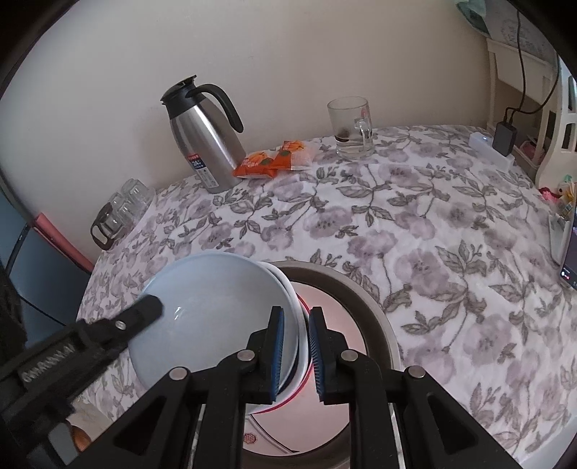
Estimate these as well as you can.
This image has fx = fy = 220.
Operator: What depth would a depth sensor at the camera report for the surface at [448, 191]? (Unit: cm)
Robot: 29.7
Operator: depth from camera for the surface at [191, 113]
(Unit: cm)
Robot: 34.6
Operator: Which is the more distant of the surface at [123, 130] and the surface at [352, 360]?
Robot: surface at [123, 130]
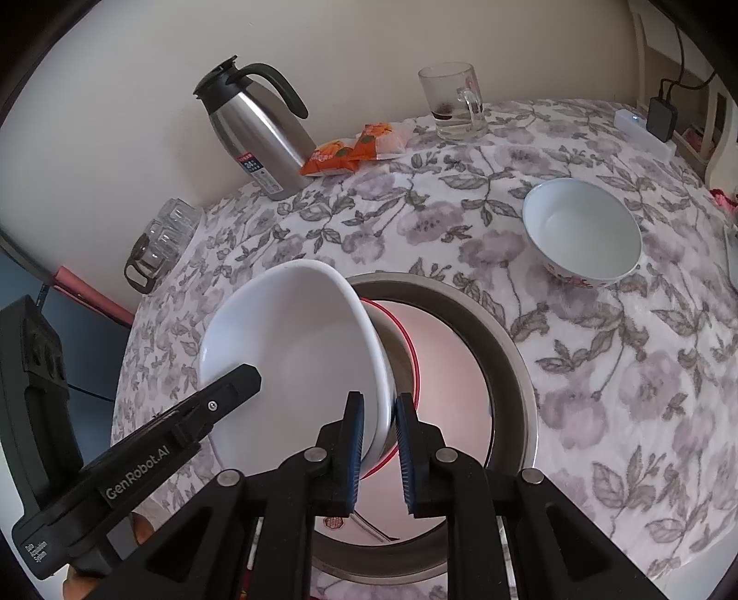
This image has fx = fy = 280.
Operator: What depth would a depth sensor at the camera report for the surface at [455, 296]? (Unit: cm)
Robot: 19.1
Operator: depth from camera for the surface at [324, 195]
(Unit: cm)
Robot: 40.6
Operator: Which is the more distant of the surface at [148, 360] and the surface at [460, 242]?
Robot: surface at [148, 360]
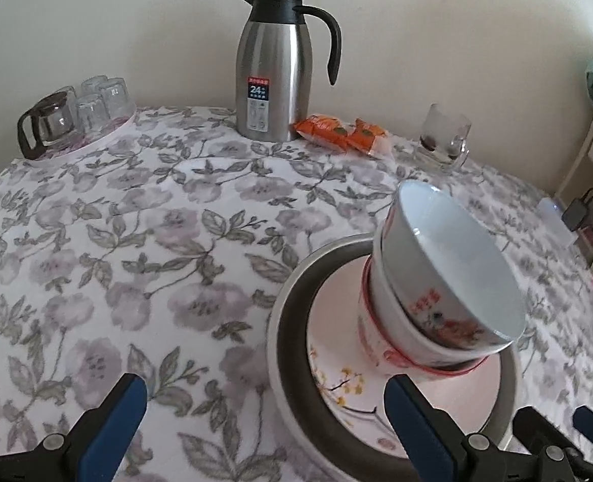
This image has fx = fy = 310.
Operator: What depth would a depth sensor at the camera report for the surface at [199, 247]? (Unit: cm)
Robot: 34.0
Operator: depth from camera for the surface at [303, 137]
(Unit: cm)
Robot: 54.8
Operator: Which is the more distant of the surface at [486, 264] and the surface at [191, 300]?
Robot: surface at [191, 300]
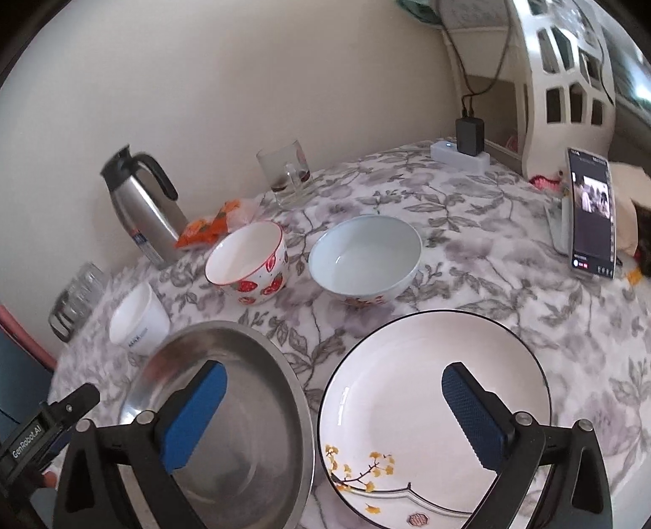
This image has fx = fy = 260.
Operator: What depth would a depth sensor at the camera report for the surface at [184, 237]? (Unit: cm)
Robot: 47.2
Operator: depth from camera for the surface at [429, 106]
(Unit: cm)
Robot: 51.5
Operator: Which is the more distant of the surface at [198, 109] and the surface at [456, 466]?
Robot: surface at [198, 109]
